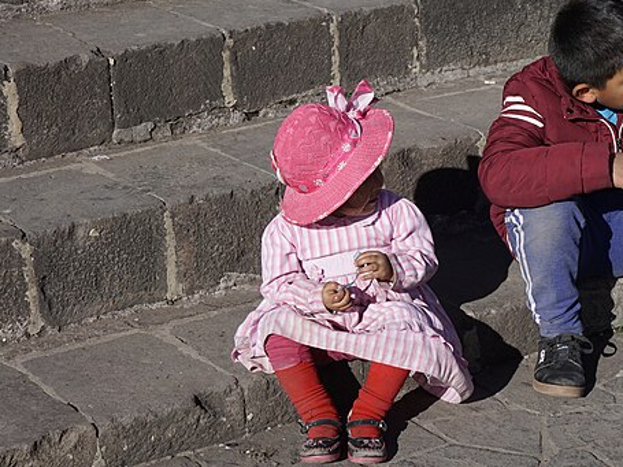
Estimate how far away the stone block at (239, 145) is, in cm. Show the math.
Endpoints: (197, 140), (273, 140)
True size ≈ 25.3 cm
Apparent size = 273 − 197 = 76 px
Focal length ≈ 1400 px
Distance from the camera = focal length × true size ÷ apparent size = 1400 × 25.3 ÷ 76 = 466.1 cm
